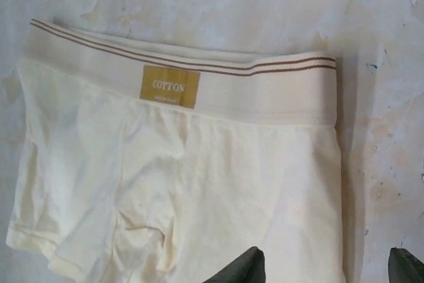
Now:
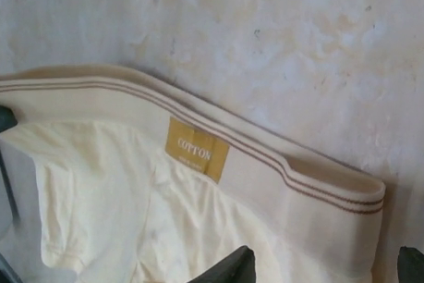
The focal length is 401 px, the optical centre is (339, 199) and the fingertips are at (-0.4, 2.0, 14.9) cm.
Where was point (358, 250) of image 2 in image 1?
[325, 97]
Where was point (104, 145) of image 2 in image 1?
[81, 112]
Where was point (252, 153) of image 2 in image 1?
[222, 71]
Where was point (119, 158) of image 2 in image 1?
[93, 122]
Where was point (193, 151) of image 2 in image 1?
[168, 87]
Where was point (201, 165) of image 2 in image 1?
[176, 98]
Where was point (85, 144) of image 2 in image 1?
[66, 115]
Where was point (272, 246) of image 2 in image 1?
[252, 138]
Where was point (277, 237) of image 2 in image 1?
[257, 125]
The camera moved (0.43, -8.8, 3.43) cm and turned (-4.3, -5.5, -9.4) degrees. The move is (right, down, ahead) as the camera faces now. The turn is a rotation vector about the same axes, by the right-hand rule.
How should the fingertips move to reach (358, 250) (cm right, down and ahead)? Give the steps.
In image 1: (325, 97)
Lens distortion: small
Corrected for the turn = (325, 97) rotated by (4.3, 5.5, 9.4) degrees = (383, 66)
Disparity in y = 66 − 250 = -184 px
Pixels from centre = 66 − 199 = -133 px
Depth = (focal length × move down − pixels from centre × move ahead) ÷ disparity = (401 × (-8.8) − (-133) × 3.43) ÷ (-184) = (-3528.8 − (-456.19)) ÷ (-184) = -3072.61 ÷ (-184) = 16.7 cm
Right of the camera = (x − centre x) × depth ÷ focal length = (358 − 339) × 16.7 ÷ 401 = 0.8 cm
Down from the camera = (y − centre y) × depth ÷ focal length = (250 − 199) × 16.7 ÷ 401 = 2.1 cm
From the fingertips = (right, down, depth) − fingertips = (0.8, 2.1, 16.7) − (-0.4, 2.0, 14.9) = (1.2, 0.1, 1.8) cm
If I closed now, would that point be between the fingertips? maybe
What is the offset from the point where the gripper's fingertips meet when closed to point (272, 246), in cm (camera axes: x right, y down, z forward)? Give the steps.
In image 1: (252, 138)
Lens distortion: small
Corrected for the turn = (252, 138) rotated by (4.3, 5.5, 9.4) degrees = (304, 98)
Disparity in y = 98 − 246 = -148 px
Pixels from centre = 98 − 199 = -101 px
Depth = (focal length × move down − pixels from centre × move ahead) ÷ disparity = (401 × (-8.8) − (-101) × 3.43) ÷ (-148) = (-3528.8 − (-346.43)) ÷ (-148) = -3182.37 ÷ (-148) = 21.5 cm
Right of the camera = (x − centre x) × depth ÷ focal length = (272 − 339) × 21.5 ÷ 401 = -3.6 cm
Down from the camera = (y − centre y) × depth ÷ focal length = (246 − 199) × 21.5 ÷ 401 = 2.5 cm
From the fingertips = (right, down, depth) − fingertips = (-3.6, 2.5, 21.5) − (-0.4, 2.0, 14.9) = (-3.2, 0.5, 6.6) cm
If I closed now, would that point be between the fingertips? no
